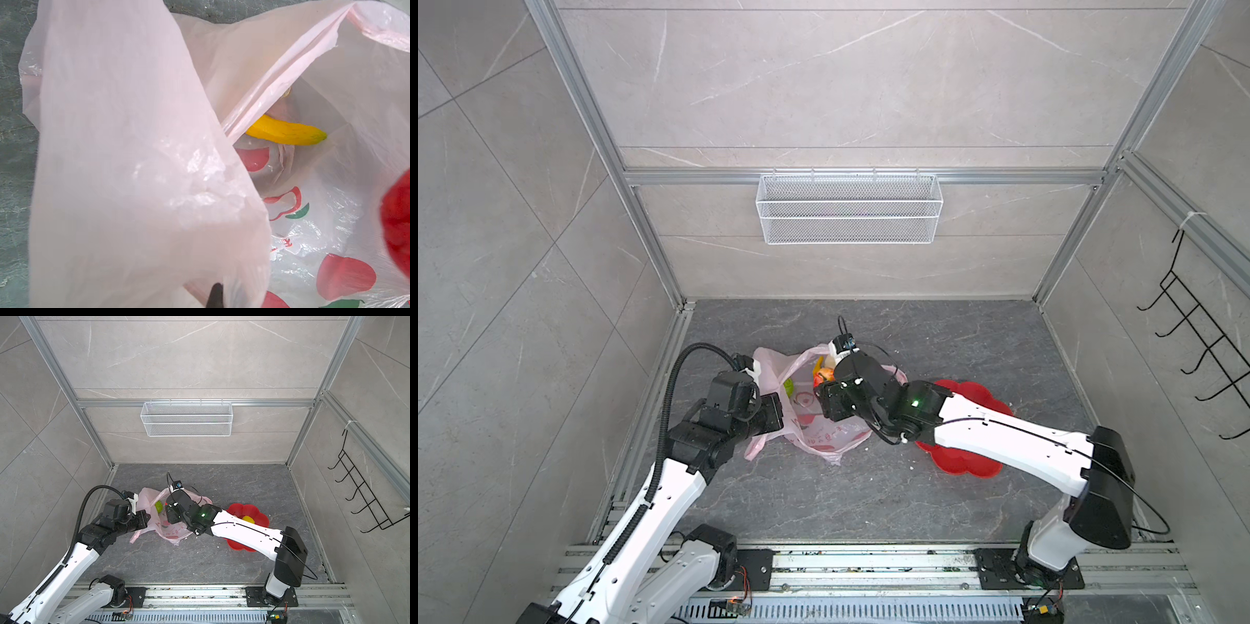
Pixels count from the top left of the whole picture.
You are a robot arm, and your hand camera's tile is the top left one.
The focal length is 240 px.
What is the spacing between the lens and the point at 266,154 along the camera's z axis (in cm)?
33.5

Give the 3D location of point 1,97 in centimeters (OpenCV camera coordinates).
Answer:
(-18.6, -4.8, 24.5)

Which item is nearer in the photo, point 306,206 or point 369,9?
point 369,9

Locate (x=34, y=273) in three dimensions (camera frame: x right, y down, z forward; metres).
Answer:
(-0.129, 0.086, 0.199)

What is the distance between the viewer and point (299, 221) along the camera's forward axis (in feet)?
0.83

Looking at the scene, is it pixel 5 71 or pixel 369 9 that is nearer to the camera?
pixel 369 9

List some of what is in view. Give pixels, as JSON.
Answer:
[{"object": "bag", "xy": [124, 141]}]

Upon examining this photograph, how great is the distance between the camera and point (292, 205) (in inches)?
10.22

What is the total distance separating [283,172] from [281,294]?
0.484 ft

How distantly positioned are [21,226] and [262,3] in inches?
16.47

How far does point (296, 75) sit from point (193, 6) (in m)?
0.29

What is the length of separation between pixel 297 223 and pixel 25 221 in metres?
0.26

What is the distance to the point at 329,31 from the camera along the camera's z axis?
108 mm

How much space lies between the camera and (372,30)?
0.400ft

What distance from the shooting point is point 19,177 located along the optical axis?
0.776 ft

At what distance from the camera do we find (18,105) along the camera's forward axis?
0.25 metres

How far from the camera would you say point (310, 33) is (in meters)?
0.10
